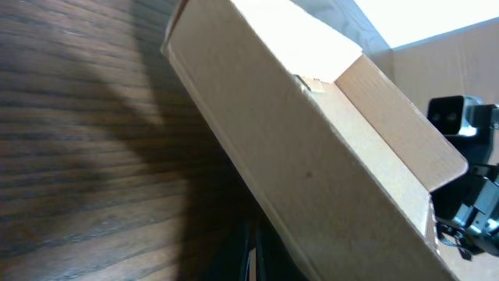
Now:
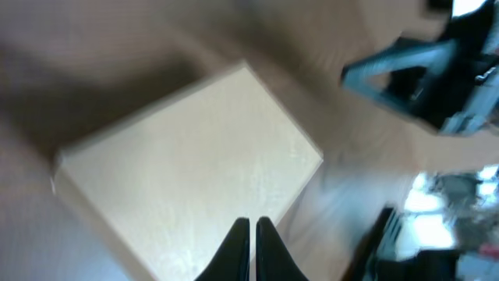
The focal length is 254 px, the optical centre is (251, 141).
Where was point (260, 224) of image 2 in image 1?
on the gripper
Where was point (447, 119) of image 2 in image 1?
moved
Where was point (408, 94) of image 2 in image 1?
moved
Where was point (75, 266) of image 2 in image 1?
out of view
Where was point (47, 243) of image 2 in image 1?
out of view
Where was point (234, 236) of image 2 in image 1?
on the gripper
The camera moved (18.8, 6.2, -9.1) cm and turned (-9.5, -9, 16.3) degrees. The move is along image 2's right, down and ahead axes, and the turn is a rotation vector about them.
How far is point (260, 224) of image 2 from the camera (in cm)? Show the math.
In image 1: it moves with the camera, so can't triangulate
Depth ≈ 8.4 cm
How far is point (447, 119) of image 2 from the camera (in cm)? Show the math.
In image 1: it moved, so can't triangulate
Depth ≈ 19.9 cm
